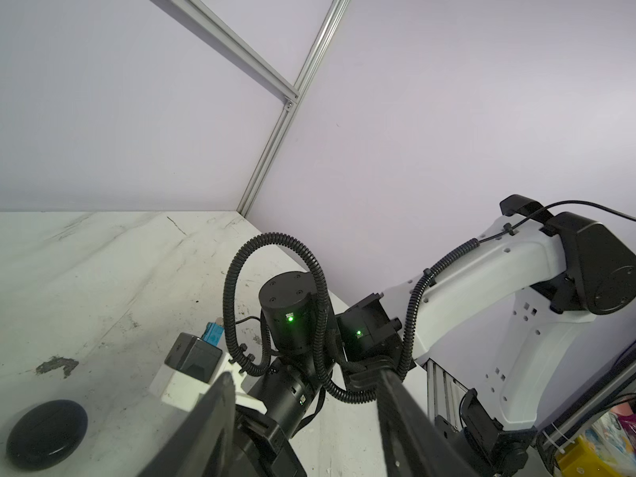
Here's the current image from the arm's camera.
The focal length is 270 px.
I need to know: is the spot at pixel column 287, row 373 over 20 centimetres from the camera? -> Yep.
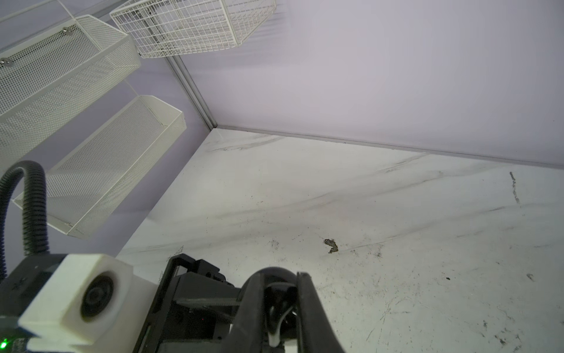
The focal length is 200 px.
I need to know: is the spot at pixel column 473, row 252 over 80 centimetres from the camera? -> Nope.
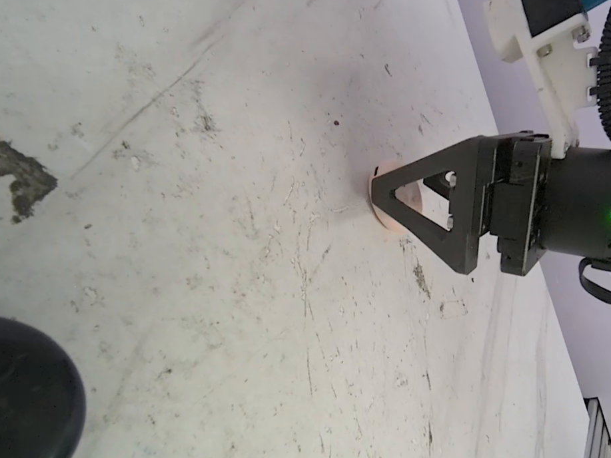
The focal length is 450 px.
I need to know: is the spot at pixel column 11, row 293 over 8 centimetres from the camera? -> Yep.
